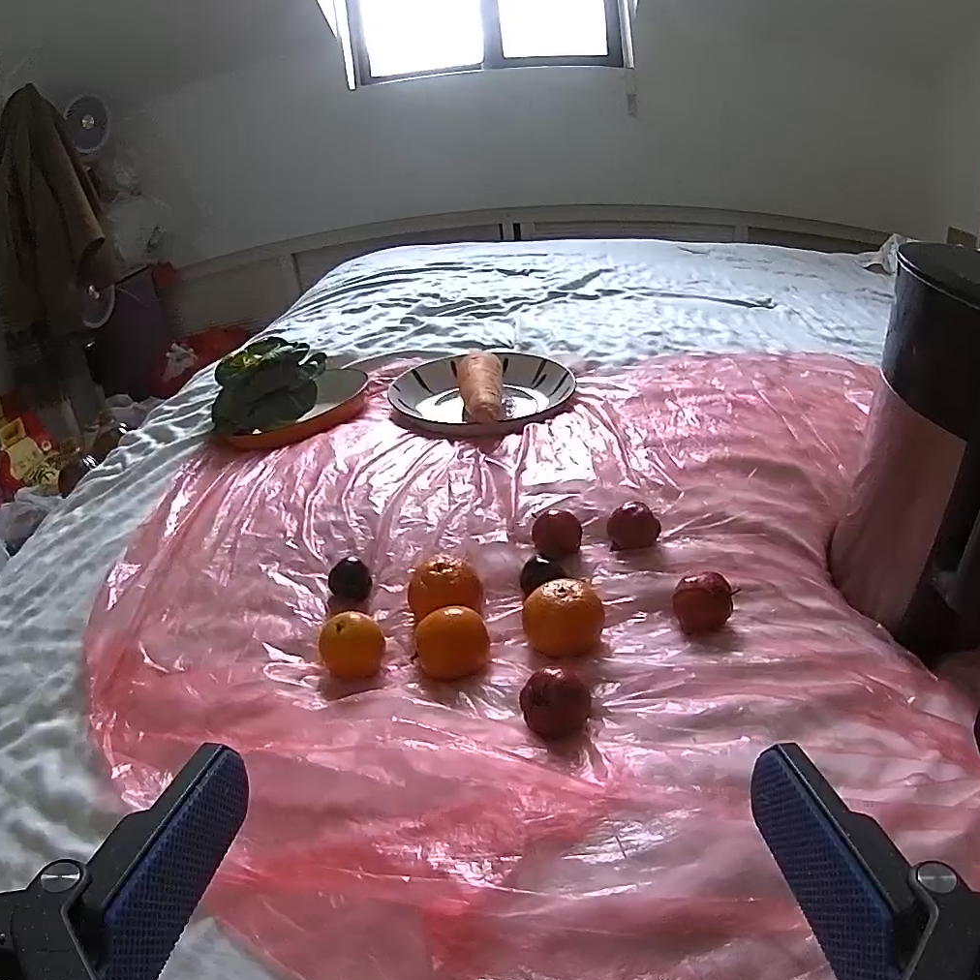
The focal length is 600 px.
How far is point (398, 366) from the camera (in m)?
0.671
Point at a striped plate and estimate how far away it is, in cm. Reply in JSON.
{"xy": [537, 387], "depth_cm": 64.3}
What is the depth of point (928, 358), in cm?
23.3
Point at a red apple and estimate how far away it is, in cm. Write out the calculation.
Pixel: (553, 702)
Endpoints: (522, 710), (590, 693)
Apparent size = √((590 - 522)² + (710 - 693)²) = 70 px
Real size ≈ 3.3 cm
Depth = focal length × real size / apparent size = 600 × 3.3 / 70 = 28.3 cm
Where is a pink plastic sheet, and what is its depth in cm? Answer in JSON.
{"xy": [478, 890], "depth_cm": 20.1}
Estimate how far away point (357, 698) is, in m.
0.297
